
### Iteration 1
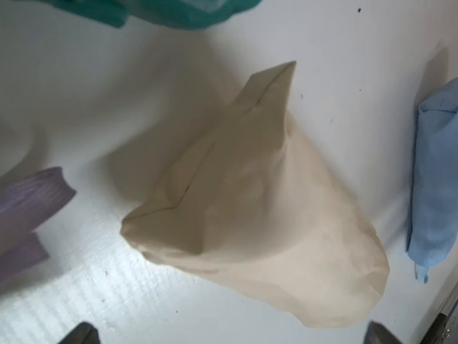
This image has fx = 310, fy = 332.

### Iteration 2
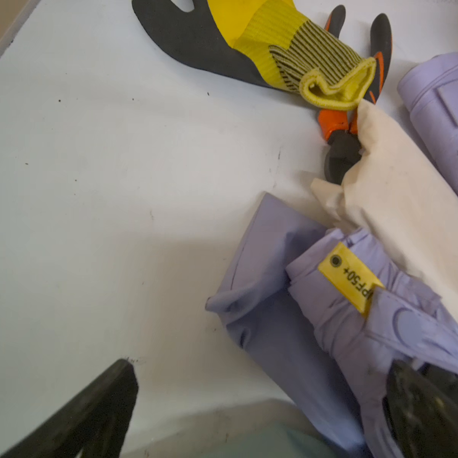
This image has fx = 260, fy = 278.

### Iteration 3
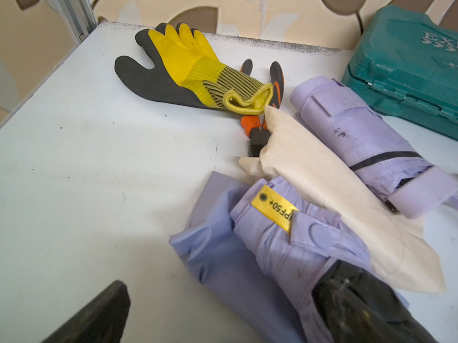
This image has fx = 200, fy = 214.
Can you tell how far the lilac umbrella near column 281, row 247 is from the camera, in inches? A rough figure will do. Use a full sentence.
From the viewpoint of this photo, the lilac umbrella near column 281, row 247 is 4 inches away.
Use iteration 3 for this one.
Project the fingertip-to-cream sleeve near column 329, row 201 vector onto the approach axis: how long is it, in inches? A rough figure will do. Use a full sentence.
Projected onto the approach axis, the distance from the fingertips to the cream sleeve near column 329, row 201 comes to 2 inches.
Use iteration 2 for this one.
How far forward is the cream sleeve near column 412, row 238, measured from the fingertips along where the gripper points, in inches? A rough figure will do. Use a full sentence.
Measured along the approach axis, the fingertips are short of the cream sleeve near column 412, row 238 by 2 inches.
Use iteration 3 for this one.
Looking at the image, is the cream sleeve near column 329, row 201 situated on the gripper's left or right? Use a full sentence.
With the gripper as reference, the cream sleeve near column 329, row 201 sits to the right.
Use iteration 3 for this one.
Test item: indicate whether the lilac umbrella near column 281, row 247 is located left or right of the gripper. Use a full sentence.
In the photo, the lilac umbrella near column 281, row 247 is found to the right of the gripper.
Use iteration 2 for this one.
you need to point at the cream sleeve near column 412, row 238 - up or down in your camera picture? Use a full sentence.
To line up on the cream sleeve near column 412, row 238, the camera view shows the gripper should go up.
